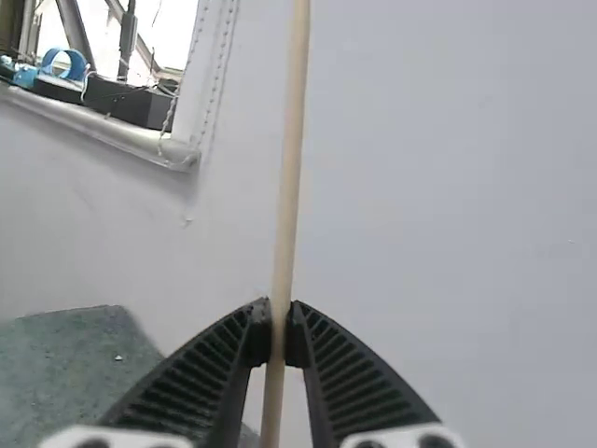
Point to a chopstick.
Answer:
[294,141]

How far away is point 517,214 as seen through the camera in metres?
0.32

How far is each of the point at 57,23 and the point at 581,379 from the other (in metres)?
1.21

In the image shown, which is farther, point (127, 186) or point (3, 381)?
point (127, 186)

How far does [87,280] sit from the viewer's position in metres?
0.62

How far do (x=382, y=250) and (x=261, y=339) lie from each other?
0.27 meters

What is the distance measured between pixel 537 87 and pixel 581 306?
15.9 cm

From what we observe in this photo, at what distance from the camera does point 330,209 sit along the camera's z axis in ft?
1.31

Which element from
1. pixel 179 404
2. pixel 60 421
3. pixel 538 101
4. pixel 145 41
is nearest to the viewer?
pixel 179 404

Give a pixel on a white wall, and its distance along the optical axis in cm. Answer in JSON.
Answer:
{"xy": [448, 141], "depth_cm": 34.1}

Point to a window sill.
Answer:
[92, 120]

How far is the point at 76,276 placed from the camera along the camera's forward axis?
0.64 meters

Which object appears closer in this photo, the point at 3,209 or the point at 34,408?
the point at 34,408

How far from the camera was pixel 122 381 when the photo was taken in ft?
1.53

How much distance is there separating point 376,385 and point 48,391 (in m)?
0.45

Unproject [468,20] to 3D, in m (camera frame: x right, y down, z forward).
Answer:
(0.125, -0.160, 0.331)

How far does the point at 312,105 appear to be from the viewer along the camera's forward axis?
1.338ft

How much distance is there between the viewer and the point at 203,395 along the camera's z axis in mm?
86

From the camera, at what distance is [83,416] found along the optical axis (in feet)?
1.33

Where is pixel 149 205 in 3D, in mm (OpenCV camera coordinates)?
(-203, -24, 540)
